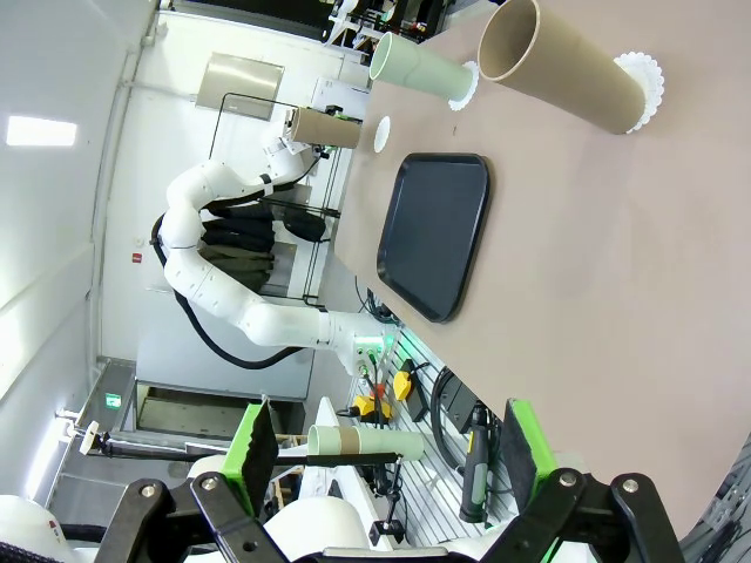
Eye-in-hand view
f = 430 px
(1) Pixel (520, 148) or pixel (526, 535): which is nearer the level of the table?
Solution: The one that's lower is pixel (520, 148).
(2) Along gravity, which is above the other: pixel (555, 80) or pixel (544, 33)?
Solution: The one that's higher is pixel (544, 33).
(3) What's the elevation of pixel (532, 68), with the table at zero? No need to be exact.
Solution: Relative to the table, the height of pixel (532, 68) is 15 centimeters.
